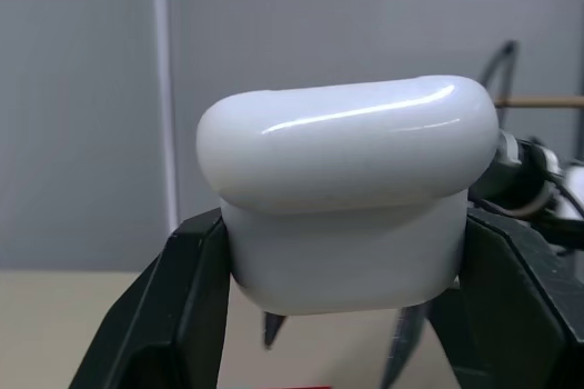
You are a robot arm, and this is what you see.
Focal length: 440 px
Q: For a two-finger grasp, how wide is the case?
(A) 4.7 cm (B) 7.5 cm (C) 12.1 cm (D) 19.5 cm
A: A
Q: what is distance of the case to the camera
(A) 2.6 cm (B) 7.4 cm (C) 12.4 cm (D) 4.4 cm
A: B
